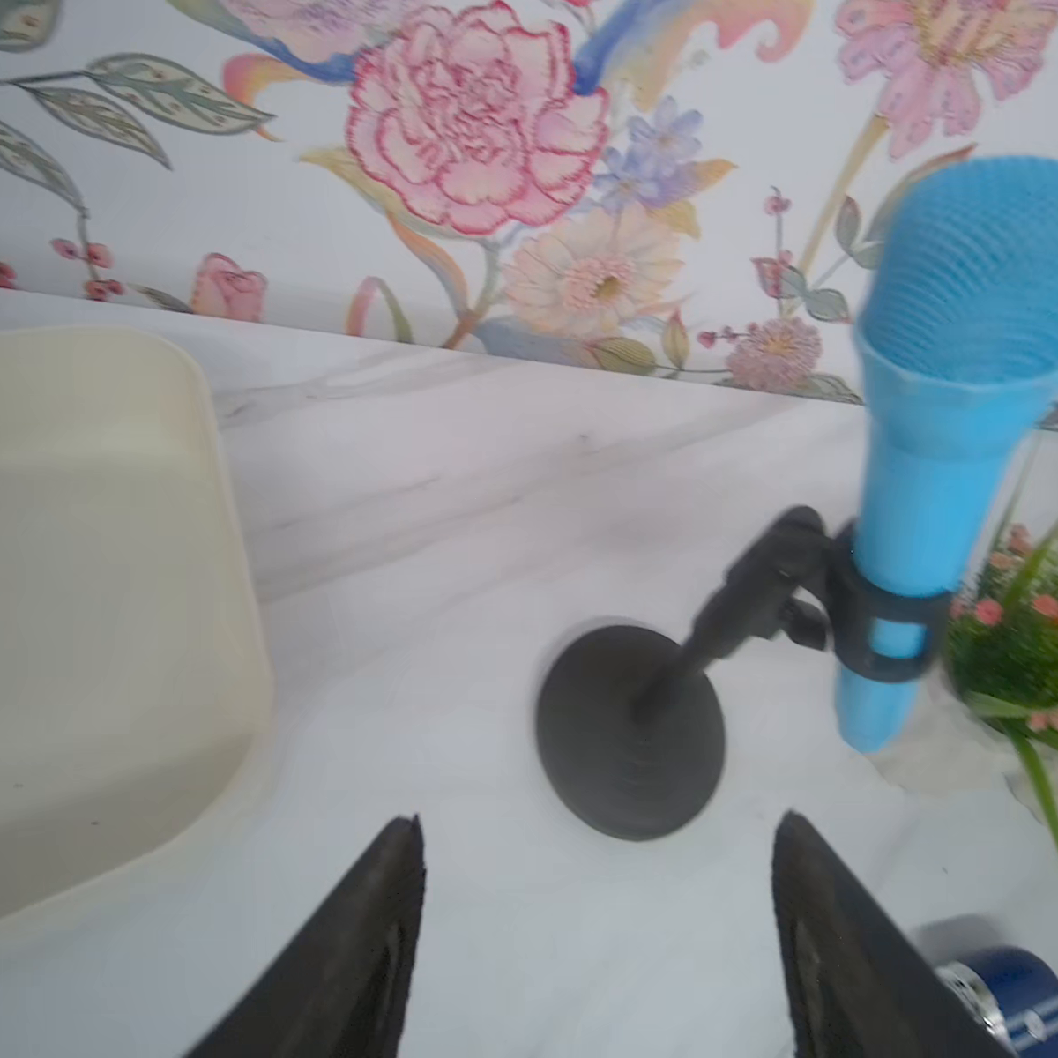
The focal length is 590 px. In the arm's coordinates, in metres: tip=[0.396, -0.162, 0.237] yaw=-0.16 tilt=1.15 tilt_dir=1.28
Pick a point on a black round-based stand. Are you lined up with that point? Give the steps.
Black round-based stand: pixel (629, 729)
Where the gripper would land if it went straight down: (460, 956)
Error right in the image ≈ 0.077 m
Error up in the image ≈ 0.096 m
Image right, in the arm's axes = (cos(yaw), sin(yaw)) = (cos(-0.16), sin(-0.16)) = (0.987, -0.159)
Image up, in the arm's axes = (-sin(yaw), cos(yaw)) = (0.159, 0.987)
Move = error right × image right + error up × image up = 0.077 × (0.987, -0.159) + 0.096 × (0.159, 0.987) = (0.091, 0.083) m
Goal = tip + move = (0.396, -0.162) + (0.091, 0.083) = (0.487, -0.079) m
Length of the move = √(0.091² + 0.083²) = 0.123 m
Lined up (within 0.02 m)? 0.123 ≥ 0.02, so no
